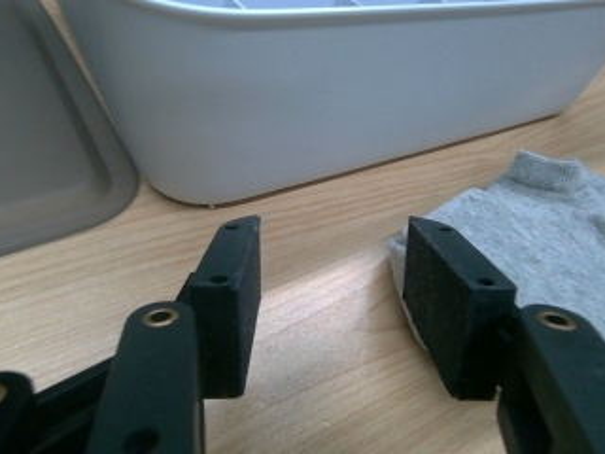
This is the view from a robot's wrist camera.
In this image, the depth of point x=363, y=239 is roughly 6.7 inches.
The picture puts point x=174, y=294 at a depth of 5.4 inches.
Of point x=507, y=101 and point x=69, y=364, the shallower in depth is point x=69, y=364.
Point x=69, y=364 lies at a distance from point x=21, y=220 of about 2.5 inches.
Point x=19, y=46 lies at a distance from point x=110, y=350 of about 7.8 inches.
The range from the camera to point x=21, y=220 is 5.8 inches.
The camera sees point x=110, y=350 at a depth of 4.7 inches.
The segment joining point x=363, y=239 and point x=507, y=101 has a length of 5.0 inches.
